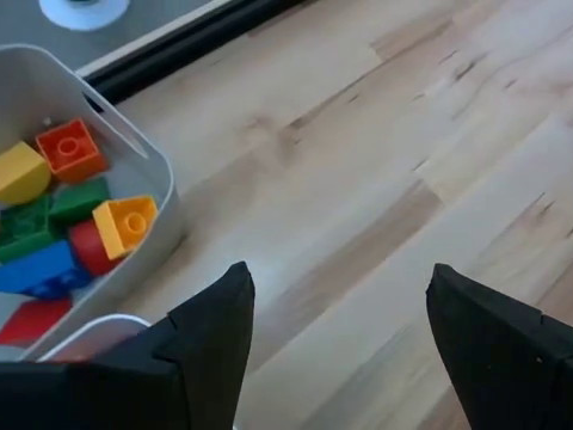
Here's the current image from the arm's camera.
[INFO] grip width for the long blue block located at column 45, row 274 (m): 0.028
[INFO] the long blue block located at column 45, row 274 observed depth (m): 0.226
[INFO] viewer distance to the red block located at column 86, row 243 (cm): 24.1
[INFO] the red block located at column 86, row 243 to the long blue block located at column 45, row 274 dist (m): 0.028
